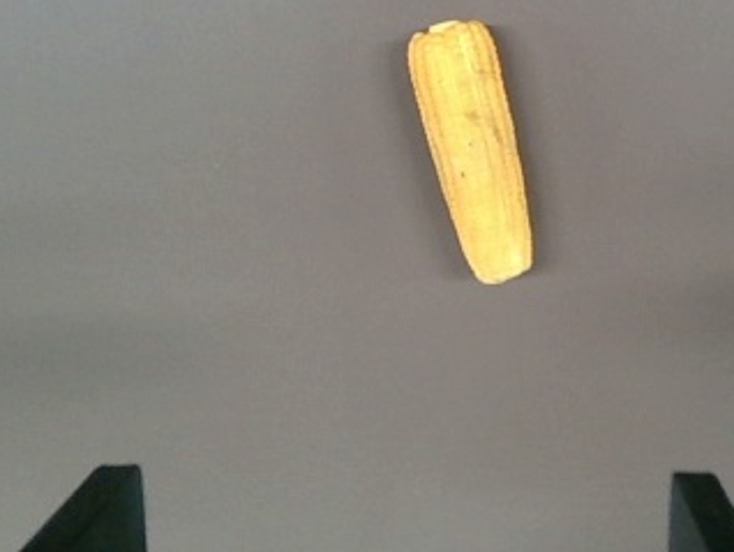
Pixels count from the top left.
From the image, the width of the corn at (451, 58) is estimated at 1.9 inches.
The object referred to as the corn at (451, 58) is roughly 6.1 inches long.
